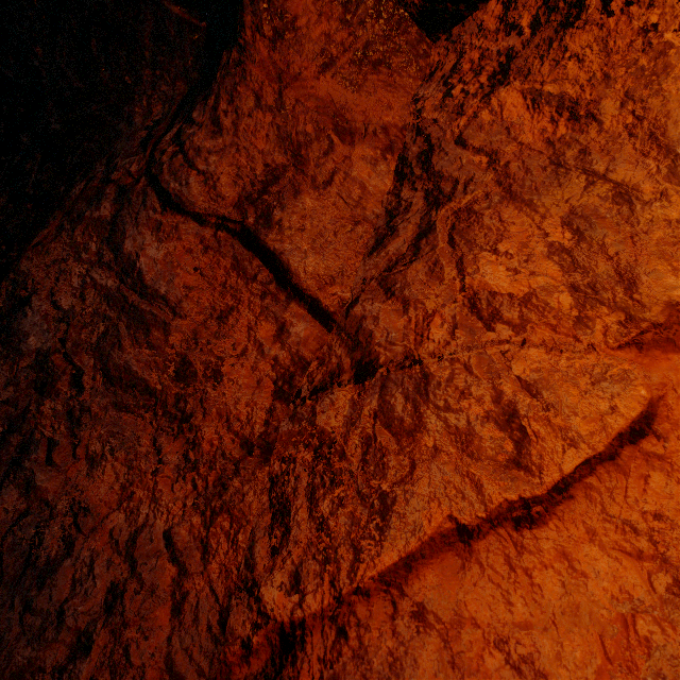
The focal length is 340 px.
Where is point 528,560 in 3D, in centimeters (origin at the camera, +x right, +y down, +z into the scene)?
(44, 51, 79)

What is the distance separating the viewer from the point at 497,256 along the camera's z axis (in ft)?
3.48

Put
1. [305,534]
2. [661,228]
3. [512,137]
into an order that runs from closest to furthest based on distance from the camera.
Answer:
[305,534] → [661,228] → [512,137]

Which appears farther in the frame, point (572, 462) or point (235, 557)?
point (235, 557)

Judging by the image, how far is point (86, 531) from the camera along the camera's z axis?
3.37ft

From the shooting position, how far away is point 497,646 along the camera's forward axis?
0.73 metres

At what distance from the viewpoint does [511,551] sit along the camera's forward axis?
2.61 ft

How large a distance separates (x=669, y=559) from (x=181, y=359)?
4.63 ft

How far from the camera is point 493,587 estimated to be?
0.77m

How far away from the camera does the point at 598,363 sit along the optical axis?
0.88 metres

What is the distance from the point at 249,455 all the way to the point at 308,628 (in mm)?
437

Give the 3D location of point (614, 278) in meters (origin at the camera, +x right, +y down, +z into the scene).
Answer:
(0.75, -0.17, 0.93)

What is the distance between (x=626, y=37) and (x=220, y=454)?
67.5 inches

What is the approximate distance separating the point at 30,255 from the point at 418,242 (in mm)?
1643

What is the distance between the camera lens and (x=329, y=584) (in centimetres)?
78

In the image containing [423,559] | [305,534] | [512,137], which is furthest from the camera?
[512,137]

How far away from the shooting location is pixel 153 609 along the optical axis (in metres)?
0.88

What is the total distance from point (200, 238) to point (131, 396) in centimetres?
61

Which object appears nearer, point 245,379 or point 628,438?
point 628,438

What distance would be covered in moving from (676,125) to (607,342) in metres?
0.69

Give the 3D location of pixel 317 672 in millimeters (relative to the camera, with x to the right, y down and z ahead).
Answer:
(-49, 706, 723)

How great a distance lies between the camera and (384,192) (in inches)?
54.4

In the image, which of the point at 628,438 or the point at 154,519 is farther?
the point at 154,519
